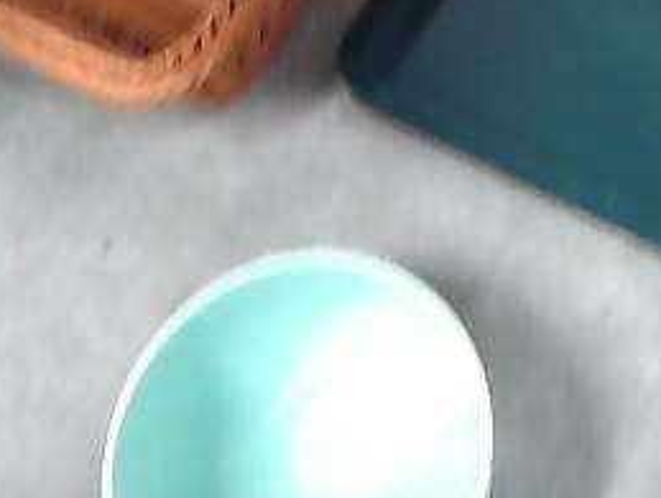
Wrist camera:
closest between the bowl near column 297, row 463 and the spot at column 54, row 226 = the bowl near column 297, row 463
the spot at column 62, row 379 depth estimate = 44.2 cm
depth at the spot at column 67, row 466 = 42.7 cm
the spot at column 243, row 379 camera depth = 39.1 cm
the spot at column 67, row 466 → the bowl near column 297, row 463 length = 8.8 cm
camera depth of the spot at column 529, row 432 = 37.5 cm
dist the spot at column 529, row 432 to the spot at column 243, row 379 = 9.6 cm
